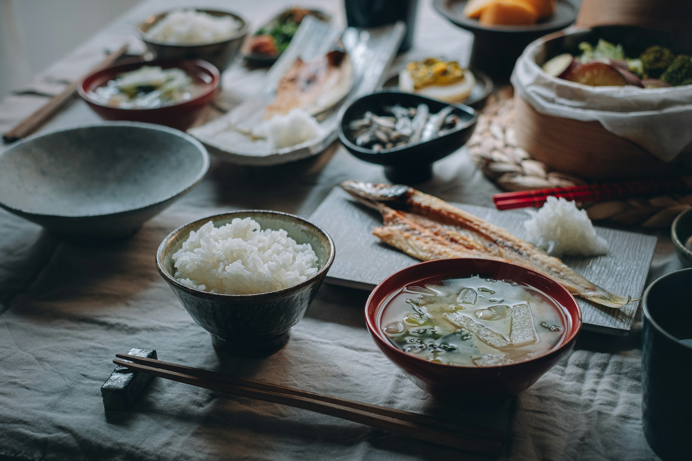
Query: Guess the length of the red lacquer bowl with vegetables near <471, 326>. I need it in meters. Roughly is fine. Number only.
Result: 0.12
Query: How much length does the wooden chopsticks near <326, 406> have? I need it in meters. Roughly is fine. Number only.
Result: 0.22
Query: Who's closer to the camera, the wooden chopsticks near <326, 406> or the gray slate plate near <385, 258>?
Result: wooden chopsticks
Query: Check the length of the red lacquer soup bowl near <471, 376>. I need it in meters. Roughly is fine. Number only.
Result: 0.11
